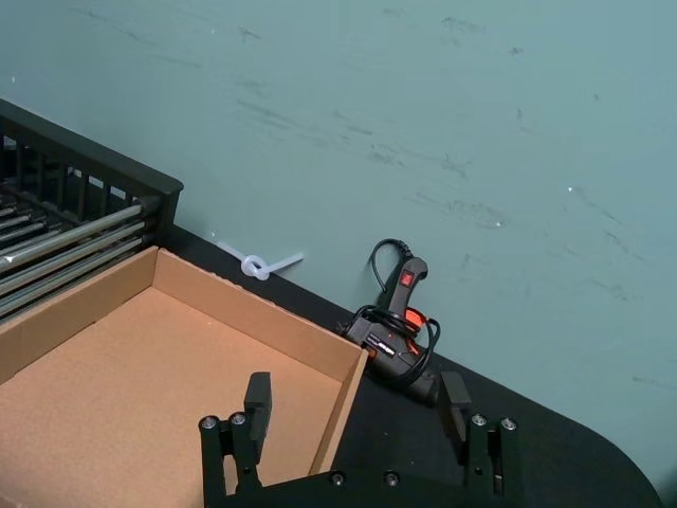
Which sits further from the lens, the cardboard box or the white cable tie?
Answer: the white cable tie
